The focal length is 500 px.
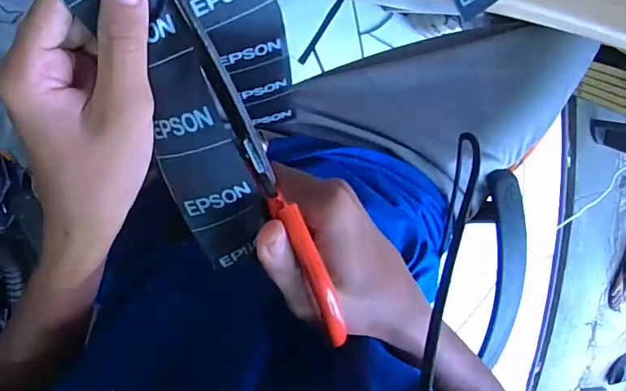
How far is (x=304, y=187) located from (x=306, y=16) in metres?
0.739

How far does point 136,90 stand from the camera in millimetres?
181

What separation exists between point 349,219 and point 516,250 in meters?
0.334

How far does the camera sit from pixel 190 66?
0.190m

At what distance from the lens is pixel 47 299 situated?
226mm

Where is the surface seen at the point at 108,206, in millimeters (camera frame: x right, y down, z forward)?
(-85, 5, 196)

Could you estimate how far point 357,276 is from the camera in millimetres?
259

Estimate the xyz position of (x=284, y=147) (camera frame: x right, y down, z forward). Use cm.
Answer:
(-2.6, -4.3, 46.4)

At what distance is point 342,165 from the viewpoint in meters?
0.457

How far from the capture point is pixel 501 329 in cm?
52.5

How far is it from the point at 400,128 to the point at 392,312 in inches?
10.13

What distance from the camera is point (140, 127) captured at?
0.617ft

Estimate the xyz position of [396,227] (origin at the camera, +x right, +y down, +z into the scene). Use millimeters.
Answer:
(77, 27, 450)

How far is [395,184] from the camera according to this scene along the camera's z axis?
0.475 m

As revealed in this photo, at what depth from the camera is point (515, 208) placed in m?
0.518
